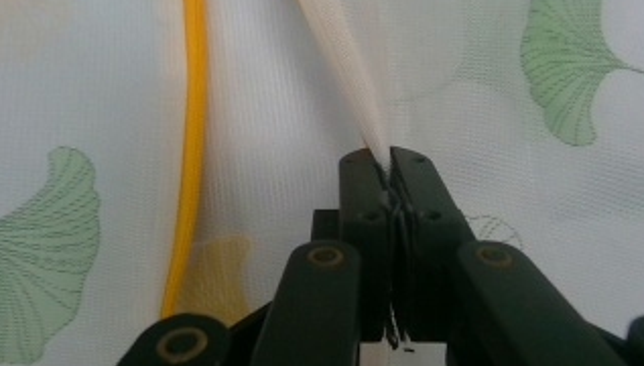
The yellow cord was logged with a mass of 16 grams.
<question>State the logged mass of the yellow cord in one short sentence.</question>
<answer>The yellow cord's logged mass is 16 grams.</answer>
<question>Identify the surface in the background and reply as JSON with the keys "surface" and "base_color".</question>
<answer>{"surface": "patterned fabric-like sheet", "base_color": "white"}</answer>
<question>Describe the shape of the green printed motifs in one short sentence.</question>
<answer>They are fan-shaped, like ginkgo leaves.</answer>
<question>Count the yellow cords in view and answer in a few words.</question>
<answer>One yellow cord</answer>
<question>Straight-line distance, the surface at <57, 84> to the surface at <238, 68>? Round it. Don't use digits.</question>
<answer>Five centimetres.</answer>
